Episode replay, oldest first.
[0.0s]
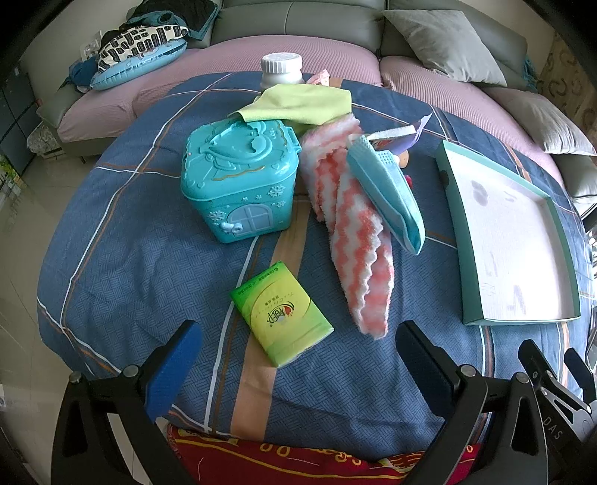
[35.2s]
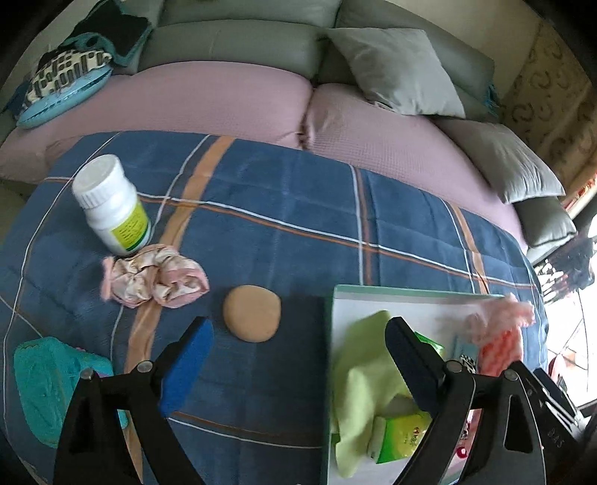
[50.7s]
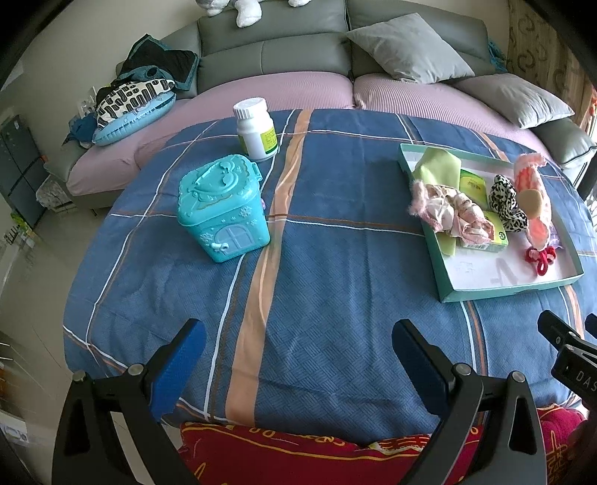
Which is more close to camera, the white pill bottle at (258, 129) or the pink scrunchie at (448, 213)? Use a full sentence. Of the white pill bottle at (258, 129) and the pink scrunchie at (448, 213), the shallower in depth is the pink scrunchie.
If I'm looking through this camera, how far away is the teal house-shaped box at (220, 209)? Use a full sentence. The photo places the teal house-shaped box at (220, 209) at a depth of 18.2 cm.
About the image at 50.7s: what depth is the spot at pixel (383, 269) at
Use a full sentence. The distance between the lens and the spot at pixel (383, 269) is 21.2 cm.
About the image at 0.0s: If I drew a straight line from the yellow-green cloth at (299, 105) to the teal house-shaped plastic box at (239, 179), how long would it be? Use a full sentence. From the yellow-green cloth at (299, 105) to the teal house-shaped plastic box at (239, 179) it is 10.6 cm.
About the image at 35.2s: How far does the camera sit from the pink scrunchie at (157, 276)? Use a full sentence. The camera depth at the pink scrunchie at (157, 276) is 17.0 cm.
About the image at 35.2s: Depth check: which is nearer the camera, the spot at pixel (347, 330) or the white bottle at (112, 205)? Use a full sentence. Of the spot at pixel (347, 330) and the white bottle at (112, 205), nearest the camera position is the white bottle at (112, 205).
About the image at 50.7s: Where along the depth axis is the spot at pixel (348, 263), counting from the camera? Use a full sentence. The camera is separated from the spot at pixel (348, 263) by 22.1 cm.
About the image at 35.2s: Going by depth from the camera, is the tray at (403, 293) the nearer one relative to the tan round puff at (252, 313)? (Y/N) N.
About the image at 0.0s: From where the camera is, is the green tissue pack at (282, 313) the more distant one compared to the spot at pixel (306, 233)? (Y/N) N.
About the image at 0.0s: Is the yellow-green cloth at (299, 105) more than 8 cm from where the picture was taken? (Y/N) Y.
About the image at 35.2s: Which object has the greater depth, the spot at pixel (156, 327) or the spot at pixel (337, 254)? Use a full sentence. Depth comparison of the spot at pixel (156, 327) and the spot at pixel (337, 254): the farther is the spot at pixel (337, 254).
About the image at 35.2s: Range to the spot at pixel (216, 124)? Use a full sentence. The depth of the spot at pixel (216, 124) is 34.7 cm.
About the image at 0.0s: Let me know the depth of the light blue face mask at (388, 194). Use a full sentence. The light blue face mask at (388, 194) appears at a camera distance of 14.1 cm.
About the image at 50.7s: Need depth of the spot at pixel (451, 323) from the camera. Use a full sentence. Looking through the camera, the spot at pixel (451, 323) is about 17.1 cm away.
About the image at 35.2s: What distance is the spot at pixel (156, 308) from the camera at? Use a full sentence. The camera depth at the spot at pixel (156, 308) is 17.8 cm.
